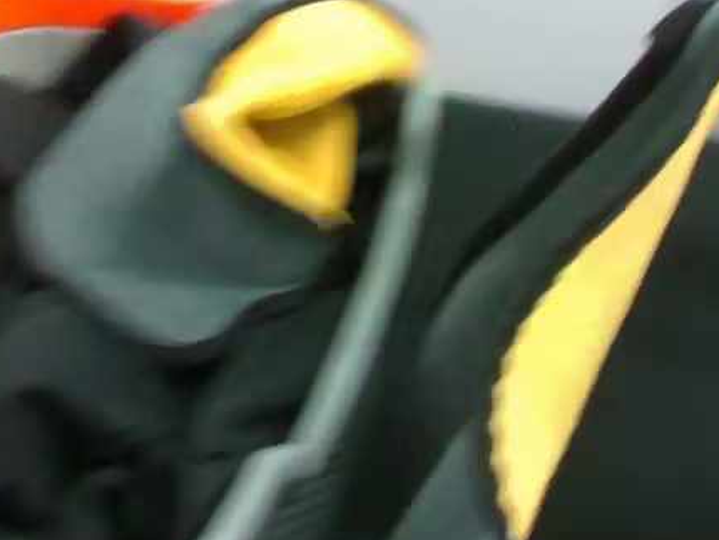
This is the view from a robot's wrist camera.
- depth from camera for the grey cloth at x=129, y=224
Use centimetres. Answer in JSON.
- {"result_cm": 43.3}
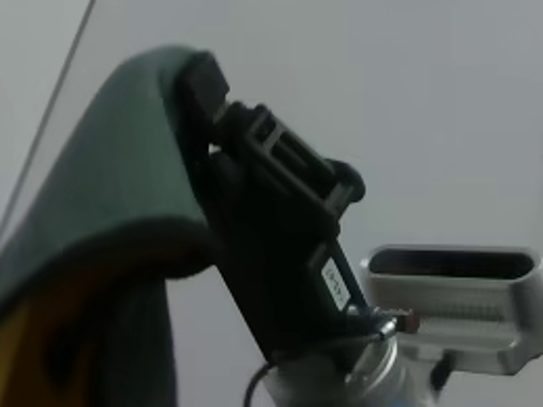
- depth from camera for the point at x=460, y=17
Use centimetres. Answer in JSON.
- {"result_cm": 104.8}
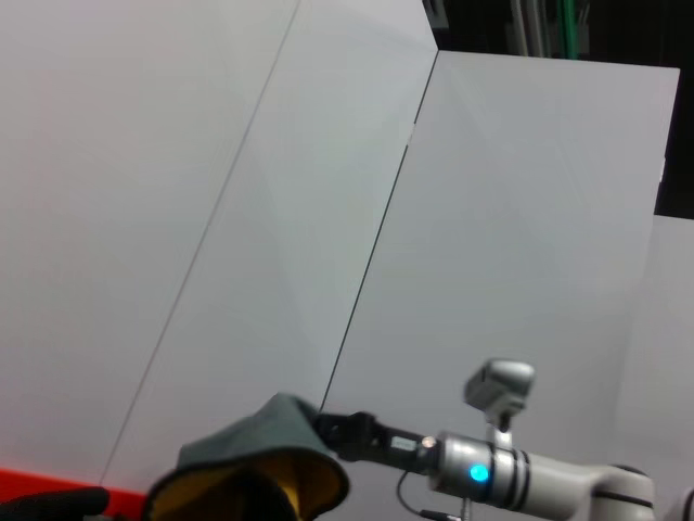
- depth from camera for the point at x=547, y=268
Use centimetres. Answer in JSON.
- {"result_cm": 97.1}
